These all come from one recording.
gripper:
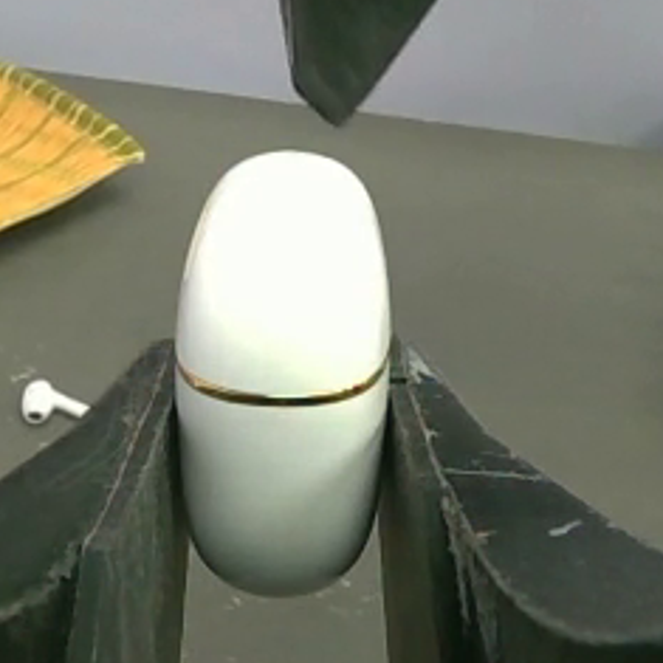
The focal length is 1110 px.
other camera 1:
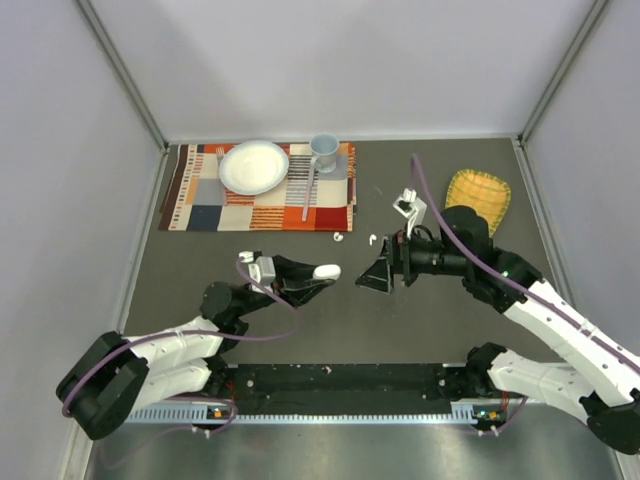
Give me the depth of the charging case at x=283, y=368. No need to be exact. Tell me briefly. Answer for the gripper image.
I'd say 106 millimeters.
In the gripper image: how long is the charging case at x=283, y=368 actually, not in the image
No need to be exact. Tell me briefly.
48 millimeters, roughly.
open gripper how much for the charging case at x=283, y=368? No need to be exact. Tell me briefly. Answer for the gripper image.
That'd be about 22 millimeters.
